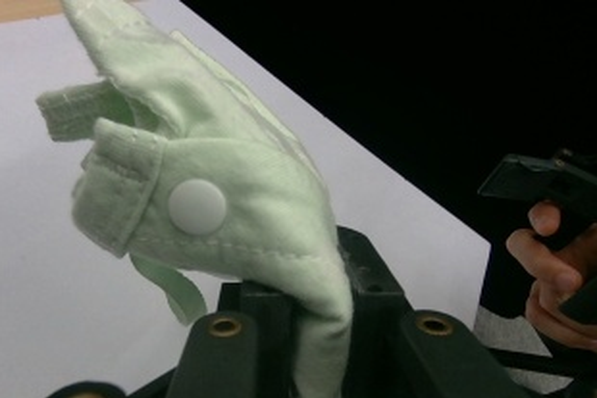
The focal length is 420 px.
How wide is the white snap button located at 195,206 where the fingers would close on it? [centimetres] approx. 1.1 cm
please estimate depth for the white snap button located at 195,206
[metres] approx. 0.078 m
